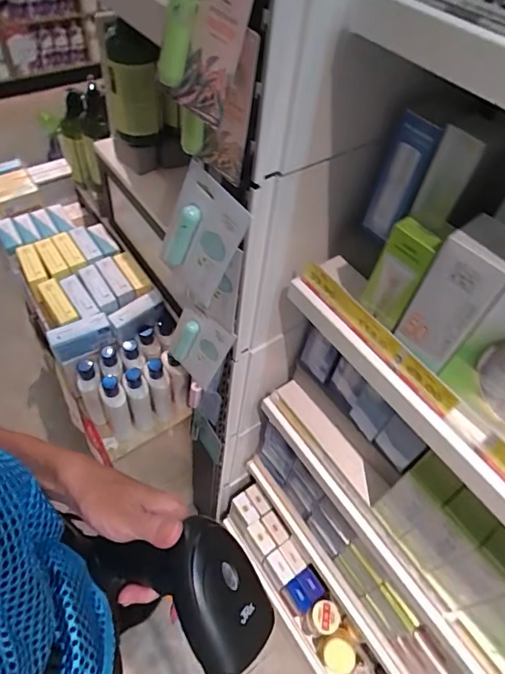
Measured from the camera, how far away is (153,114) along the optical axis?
65.1 centimetres

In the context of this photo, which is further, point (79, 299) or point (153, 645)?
point (153, 645)

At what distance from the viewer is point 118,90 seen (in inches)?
24.94

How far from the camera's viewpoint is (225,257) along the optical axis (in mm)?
435

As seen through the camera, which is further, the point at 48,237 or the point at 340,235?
the point at 48,237

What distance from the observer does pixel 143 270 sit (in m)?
0.857

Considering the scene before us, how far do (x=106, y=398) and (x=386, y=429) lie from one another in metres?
0.464

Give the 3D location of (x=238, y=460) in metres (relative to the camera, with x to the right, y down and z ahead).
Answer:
(-0.033, 0.272, 1.035)

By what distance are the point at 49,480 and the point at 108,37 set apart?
59.7 cm

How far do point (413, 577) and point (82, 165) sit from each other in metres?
0.961

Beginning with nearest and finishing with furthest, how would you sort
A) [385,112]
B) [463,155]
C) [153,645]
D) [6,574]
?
[6,574] → [463,155] → [385,112] → [153,645]

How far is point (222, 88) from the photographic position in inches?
11.62

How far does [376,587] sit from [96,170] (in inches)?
36.47

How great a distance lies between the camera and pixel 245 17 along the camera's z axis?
0.259 m

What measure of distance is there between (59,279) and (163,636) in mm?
983

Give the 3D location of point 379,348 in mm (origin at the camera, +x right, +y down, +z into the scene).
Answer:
(132, 10, 468)

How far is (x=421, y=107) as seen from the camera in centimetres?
41.6

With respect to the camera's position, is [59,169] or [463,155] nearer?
[463,155]

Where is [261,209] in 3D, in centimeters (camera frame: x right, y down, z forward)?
(1.1, -15.4, 51.8)

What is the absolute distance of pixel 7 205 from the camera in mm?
985

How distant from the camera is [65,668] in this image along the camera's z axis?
395 mm

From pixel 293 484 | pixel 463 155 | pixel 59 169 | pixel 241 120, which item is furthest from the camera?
pixel 59 169

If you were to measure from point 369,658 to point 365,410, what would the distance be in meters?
0.671
